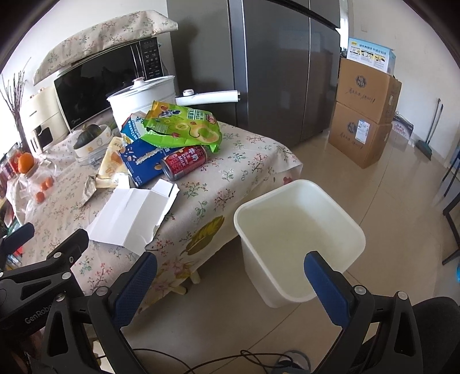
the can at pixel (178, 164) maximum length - 9.3 centimetres
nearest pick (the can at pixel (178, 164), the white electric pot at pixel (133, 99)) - the can
